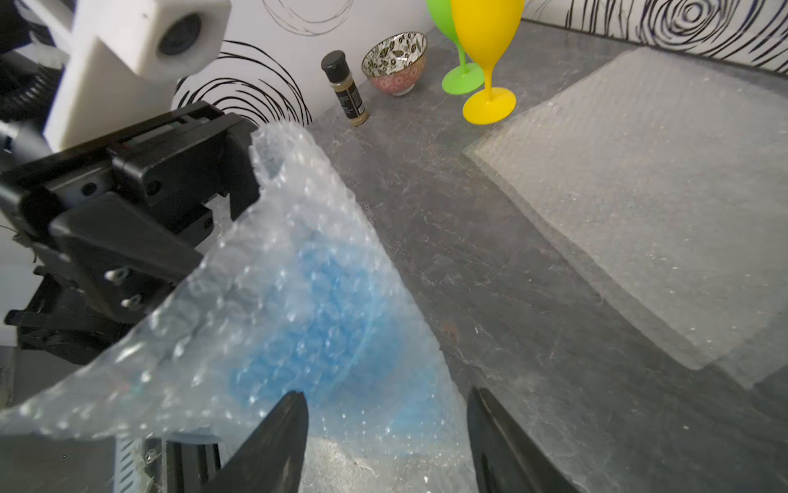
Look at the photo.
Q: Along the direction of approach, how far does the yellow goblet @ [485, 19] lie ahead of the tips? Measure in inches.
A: 11.9
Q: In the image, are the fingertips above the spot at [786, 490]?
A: yes
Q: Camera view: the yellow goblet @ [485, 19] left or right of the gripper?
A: right
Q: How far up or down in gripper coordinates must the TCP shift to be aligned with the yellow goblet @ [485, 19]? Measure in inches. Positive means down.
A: -6.2
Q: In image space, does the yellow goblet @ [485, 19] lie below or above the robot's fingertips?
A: above
